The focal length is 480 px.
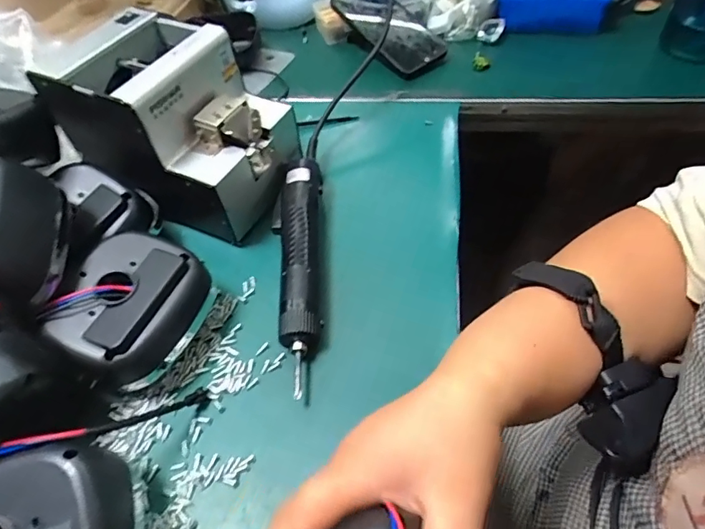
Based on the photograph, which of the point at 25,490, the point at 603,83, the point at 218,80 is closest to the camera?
the point at 25,490

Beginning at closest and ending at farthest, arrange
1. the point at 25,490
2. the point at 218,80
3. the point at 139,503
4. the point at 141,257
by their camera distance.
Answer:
the point at 25,490
the point at 139,503
the point at 141,257
the point at 218,80

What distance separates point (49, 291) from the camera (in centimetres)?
36.0

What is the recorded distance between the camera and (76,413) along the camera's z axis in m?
0.376

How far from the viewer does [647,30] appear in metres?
0.645

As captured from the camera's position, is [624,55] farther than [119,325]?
Yes

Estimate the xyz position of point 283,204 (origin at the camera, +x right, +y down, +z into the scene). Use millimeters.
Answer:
(-65, -57, 460)

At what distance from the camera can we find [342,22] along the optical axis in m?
0.683

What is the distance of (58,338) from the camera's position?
34.8cm

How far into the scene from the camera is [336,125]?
572mm

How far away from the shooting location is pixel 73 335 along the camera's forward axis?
34.9 cm

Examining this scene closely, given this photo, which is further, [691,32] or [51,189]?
[691,32]

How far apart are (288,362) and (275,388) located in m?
0.023

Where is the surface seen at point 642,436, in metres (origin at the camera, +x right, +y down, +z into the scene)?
(0.163, 0.097, 0.266)

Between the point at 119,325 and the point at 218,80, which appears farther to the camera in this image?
the point at 218,80

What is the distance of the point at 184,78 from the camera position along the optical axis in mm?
417

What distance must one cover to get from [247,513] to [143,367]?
5.05 inches

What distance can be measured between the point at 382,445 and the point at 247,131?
1.036 feet

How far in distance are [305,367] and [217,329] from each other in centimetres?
8.7

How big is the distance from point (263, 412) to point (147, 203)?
0.229 m

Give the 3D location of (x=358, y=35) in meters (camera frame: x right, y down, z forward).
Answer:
(0.009, -0.321, 0.680)

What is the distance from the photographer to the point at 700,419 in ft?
0.786

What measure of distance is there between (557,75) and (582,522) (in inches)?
22.95
